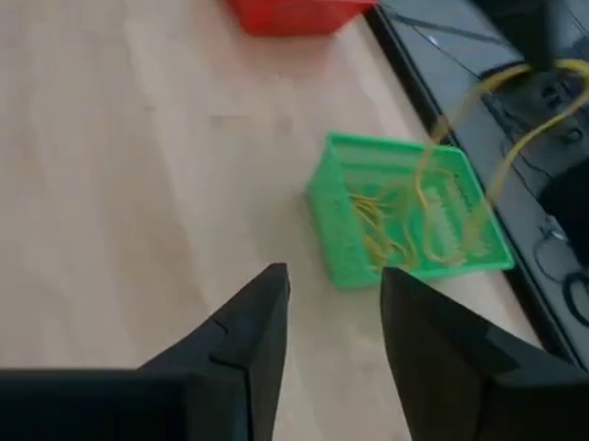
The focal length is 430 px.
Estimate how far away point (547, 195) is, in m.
2.409
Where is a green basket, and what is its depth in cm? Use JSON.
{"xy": [366, 163], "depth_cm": 34.8}
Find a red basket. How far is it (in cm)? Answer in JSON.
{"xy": [276, 13], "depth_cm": 39.2}
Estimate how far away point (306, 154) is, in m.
0.370
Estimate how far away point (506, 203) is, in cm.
219.4
